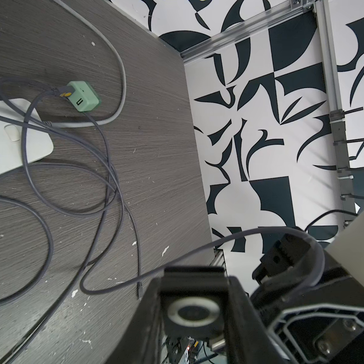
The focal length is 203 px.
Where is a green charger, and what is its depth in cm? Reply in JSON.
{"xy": [82, 96], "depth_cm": 32.8}
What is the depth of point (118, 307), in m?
0.381
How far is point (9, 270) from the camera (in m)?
0.251
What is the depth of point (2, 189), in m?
0.253
